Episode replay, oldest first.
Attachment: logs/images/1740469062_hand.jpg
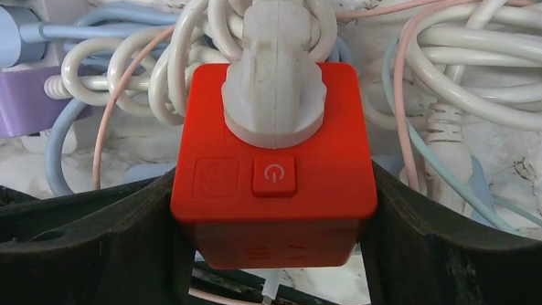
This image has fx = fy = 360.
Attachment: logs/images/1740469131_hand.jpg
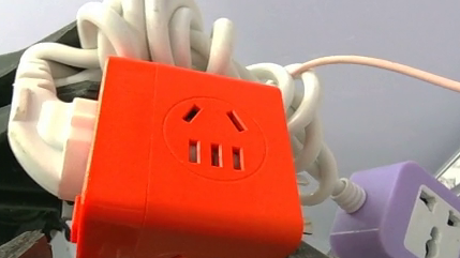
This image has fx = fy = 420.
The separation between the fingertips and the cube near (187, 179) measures 49 millimetres.
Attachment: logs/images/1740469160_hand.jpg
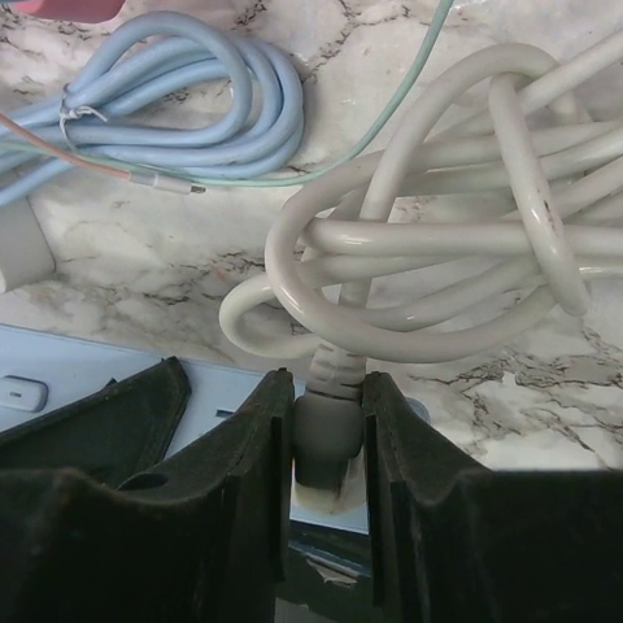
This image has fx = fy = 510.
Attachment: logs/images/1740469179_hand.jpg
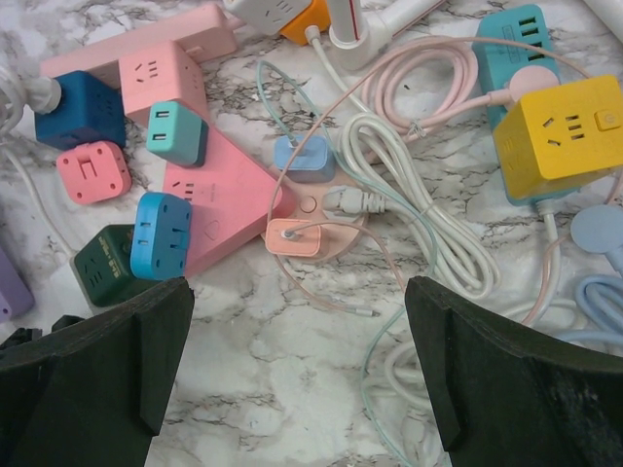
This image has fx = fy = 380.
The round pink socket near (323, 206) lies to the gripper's right.
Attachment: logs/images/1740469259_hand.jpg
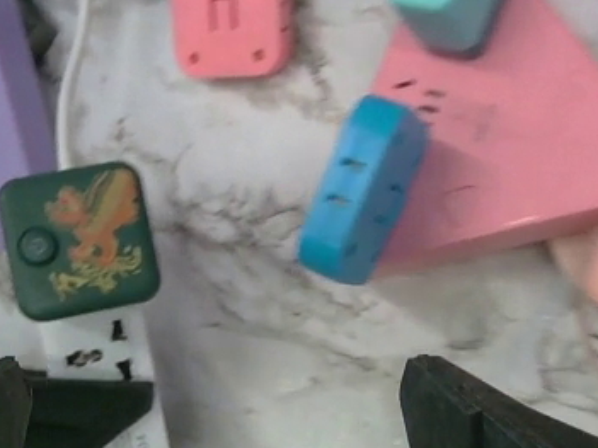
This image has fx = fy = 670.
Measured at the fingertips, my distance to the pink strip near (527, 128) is 164 millimetres.
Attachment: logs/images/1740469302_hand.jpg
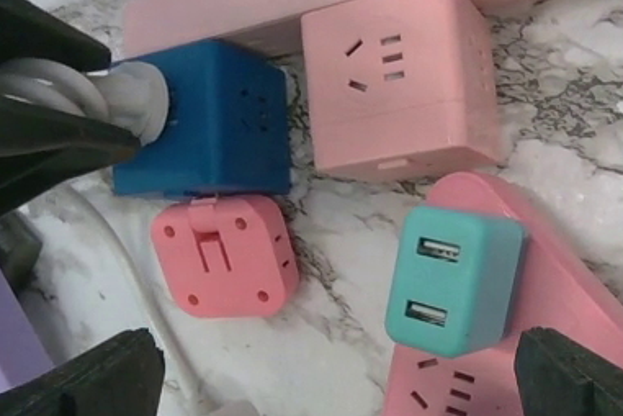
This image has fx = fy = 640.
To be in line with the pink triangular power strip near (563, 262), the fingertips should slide 70 millimetres right.
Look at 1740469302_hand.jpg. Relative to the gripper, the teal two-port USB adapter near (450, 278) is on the right.
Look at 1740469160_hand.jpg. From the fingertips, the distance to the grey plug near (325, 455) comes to 24 millimetres.
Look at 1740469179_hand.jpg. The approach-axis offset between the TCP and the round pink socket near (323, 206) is 139 millimetres.
